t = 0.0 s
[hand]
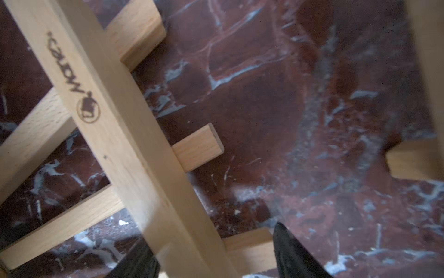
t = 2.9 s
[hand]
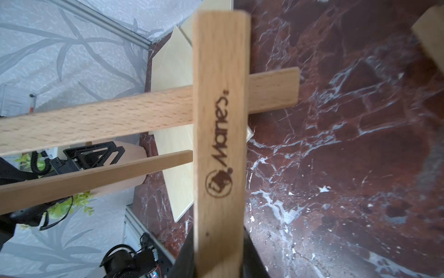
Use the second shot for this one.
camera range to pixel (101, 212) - 27 inches
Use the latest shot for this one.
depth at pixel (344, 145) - 9 inches
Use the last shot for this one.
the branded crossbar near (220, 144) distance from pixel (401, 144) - 10 inches
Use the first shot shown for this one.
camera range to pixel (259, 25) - 4 inches
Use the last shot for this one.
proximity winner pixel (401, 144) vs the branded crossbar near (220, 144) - the branded crossbar near (220, 144)
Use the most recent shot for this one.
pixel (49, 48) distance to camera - 21 inches
